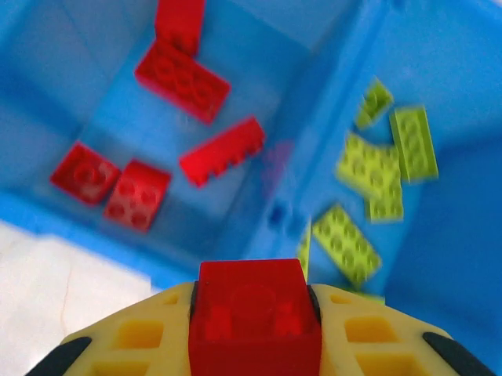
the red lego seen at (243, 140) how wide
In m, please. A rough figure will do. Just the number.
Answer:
0.02
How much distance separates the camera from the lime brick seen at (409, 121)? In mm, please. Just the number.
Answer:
271
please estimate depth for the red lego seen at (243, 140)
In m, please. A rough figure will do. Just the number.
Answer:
0.22
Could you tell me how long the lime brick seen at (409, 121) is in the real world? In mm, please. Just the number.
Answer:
64
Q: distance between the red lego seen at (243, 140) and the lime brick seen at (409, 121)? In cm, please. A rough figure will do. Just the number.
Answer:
16
